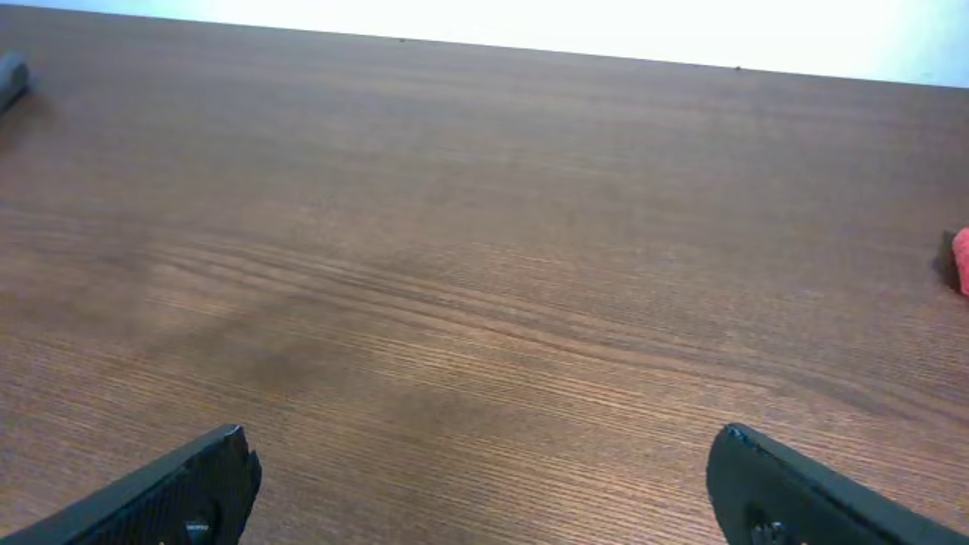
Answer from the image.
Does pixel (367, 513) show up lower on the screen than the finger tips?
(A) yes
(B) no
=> A
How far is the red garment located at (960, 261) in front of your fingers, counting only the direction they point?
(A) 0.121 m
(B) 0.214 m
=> B
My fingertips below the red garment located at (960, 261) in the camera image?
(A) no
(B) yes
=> B
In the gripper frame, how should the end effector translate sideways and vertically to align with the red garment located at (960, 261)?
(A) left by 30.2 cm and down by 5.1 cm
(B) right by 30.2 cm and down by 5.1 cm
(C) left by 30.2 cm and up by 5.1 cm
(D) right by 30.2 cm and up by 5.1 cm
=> B
